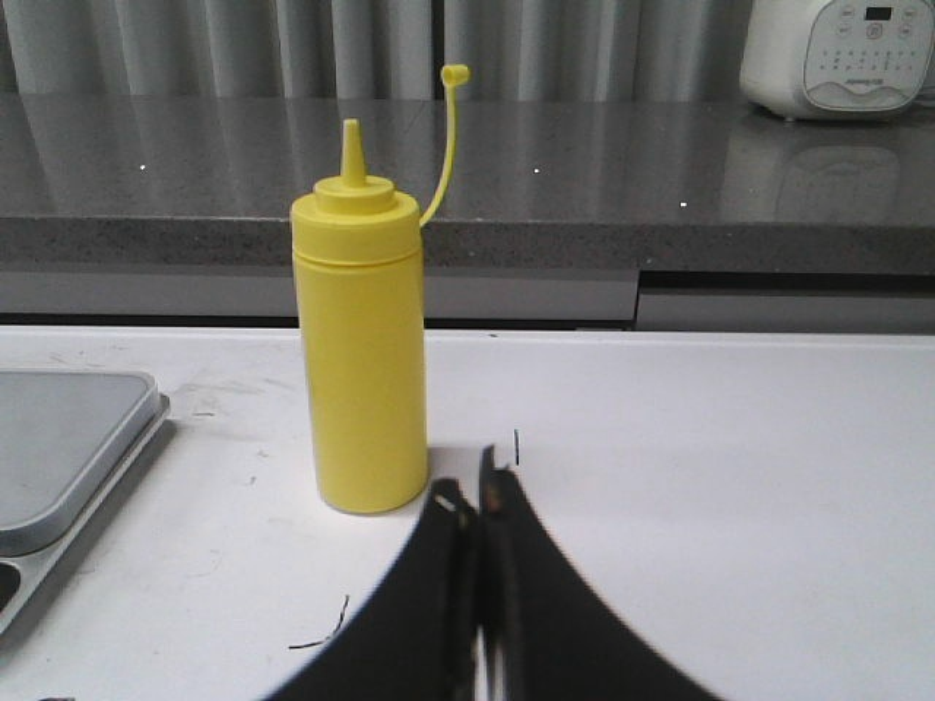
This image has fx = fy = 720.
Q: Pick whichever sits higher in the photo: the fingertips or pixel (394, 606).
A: the fingertips
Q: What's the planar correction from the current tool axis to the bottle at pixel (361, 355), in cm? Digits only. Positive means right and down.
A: (-5.4, 6.2)
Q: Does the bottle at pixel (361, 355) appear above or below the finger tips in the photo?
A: above
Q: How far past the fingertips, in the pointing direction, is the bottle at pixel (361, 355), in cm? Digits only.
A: 22.5
